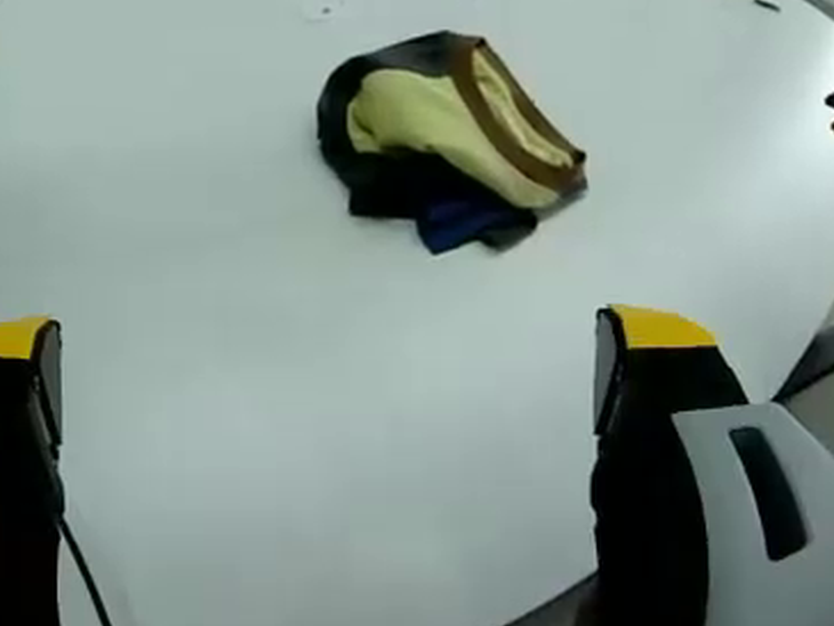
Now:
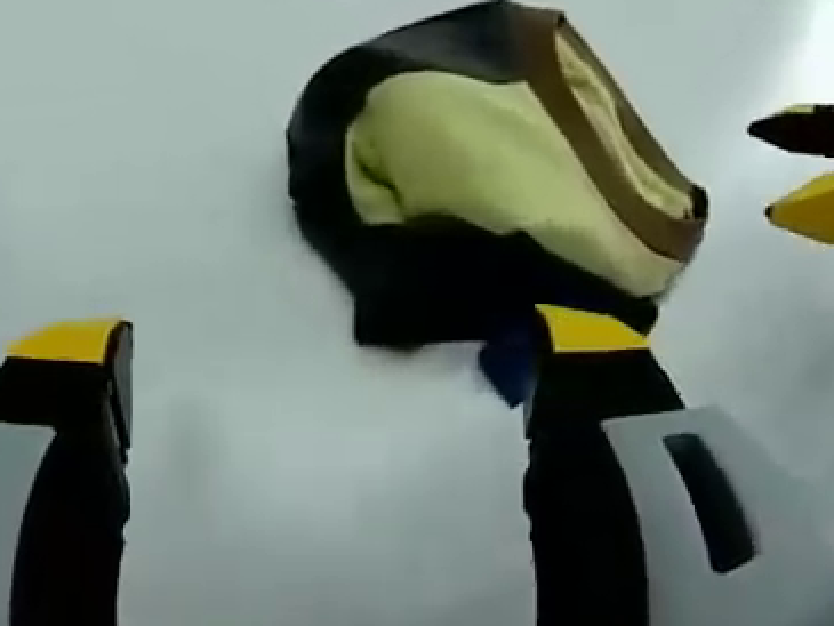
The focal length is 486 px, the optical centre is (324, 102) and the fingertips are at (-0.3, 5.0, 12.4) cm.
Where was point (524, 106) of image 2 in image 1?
[446, 90]
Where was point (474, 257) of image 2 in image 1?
[417, 170]
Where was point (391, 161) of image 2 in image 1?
[372, 118]
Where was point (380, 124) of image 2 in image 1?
[367, 98]
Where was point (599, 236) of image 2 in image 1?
[489, 165]
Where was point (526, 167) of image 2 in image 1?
[444, 123]
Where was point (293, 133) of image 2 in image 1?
[321, 103]
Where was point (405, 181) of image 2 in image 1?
[379, 129]
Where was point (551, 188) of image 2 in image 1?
[457, 135]
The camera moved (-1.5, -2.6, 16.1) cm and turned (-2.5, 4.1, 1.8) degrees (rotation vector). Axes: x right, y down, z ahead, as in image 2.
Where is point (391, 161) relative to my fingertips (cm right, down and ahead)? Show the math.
In image 1: (372, 118)
Lens distortion: small
With the camera's turn undone = (372, 118) rotated by (2.5, -4.1, -1.8) degrees = (337, 96)
Shift in y = 96 − 161 = -65 px
Pixels from centre = 96 − 102 = -6 px
Depth = (focal length × move down − pixels from centre × move ahead) ÷ shift = (486 × (-2.6) − (-6) × 16.1) ÷ (-65) = (-1263.6 − (-96.6)) ÷ (-65) = -1167 ÷ (-65) = 18.0 cm
Right of the camera = (x − centre x) × depth ÷ focal length = (391 − 324) × 18.0 ÷ 486 = 2.5 cm
Down from the camera = (y − centre y) × depth ÷ focal length = (161 − 102) × 18.0 ÷ 486 = 2.2 cm
Offset = (right, down, depth) − fingertips = (2.5, 2.2, 18.0) − (-0.3, 5.0, 12.4) = (2.8, -2.8, 5.6) cm
Between the fingers? no
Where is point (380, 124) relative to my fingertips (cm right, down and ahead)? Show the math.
In image 1: (367, 98)
Lens distortion: small
With the camera's turn undone = (367, 98) rotated by (2.5, -4.1, -1.8) degrees = (332, 76)
Shift in x = 332 − 380 = -48 px
Pixels from centre = 332 − 324 = 8 px
Depth = (focal length × move right − pixels from centre × move ahead) ÷ shift = (486 × (-1.5) − 8 × 16.1) ÷ (-48) = (-729 − 128.8) ÷ (-48) = -857.8 ÷ (-48) = 17.9 cm
Right of the camera = (x − centre x) × depth ÷ focal length = (380 − 324) × 17.9 ÷ 486 = 2.1 cm
Down from the camera = (y − centre y) × depth ÷ focal length = (124 − 102) × 17.9 ÷ 486 = 0.8 cm
Offset = (right, down, depth) − fingertips = (2.1, 0.8, 17.9) − (-0.3, 5.0, 12.4) = (2.4, -4.2, 5.5) cm
Between the fingers? no
